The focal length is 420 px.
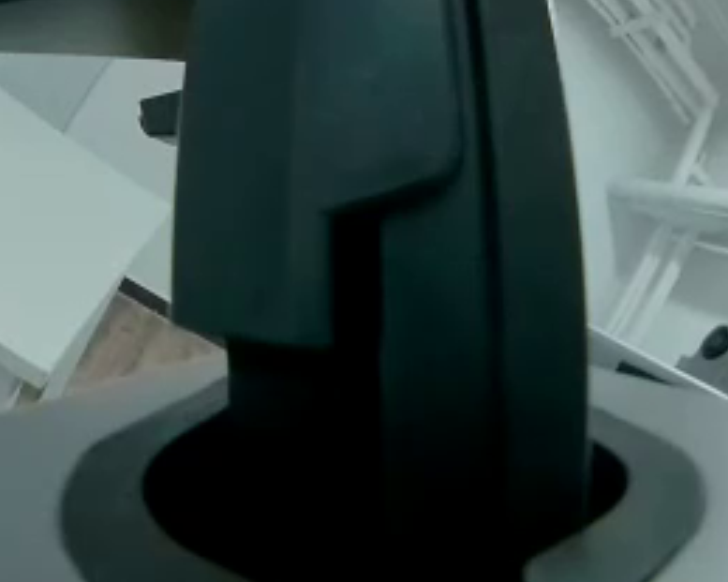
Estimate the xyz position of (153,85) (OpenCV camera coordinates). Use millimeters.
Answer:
(-925, -823, 1561)

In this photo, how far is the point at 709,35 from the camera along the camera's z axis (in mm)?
1841

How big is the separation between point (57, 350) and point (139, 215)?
564 mm

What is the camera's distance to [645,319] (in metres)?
2.414

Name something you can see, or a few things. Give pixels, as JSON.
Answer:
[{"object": "telephone", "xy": [372, 167]}]

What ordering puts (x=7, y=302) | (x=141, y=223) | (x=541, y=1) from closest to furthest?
(x=541, y=1) < (x=7, y=302) < (x=141, y=223)

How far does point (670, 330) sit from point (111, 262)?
3.013m

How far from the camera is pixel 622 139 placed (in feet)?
8.129

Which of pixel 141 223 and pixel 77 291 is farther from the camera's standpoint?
pixel 141 223

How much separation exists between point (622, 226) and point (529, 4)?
325.1 cm

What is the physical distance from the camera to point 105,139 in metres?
1.580

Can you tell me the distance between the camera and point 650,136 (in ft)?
8.312

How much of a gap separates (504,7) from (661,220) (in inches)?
121.66

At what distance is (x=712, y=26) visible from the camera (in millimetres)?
1789

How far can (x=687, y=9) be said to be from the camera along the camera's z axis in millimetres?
1691

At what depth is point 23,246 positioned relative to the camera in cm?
48.9

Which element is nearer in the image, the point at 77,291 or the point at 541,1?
the point at 541,1

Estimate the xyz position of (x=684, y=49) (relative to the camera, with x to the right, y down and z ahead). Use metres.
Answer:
(1.893, -1.266, 1.802)
